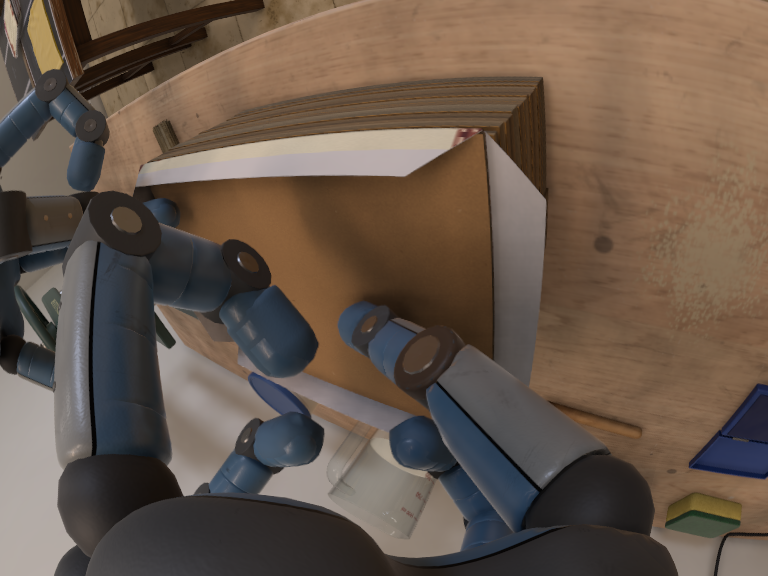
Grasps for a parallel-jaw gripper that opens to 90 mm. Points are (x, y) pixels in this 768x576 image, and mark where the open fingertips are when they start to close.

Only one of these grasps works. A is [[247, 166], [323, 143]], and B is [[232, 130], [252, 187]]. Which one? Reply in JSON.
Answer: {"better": "B", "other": "too_narrow"}

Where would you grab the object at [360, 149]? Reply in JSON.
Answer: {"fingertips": [[218, 131], [241, 190]]}

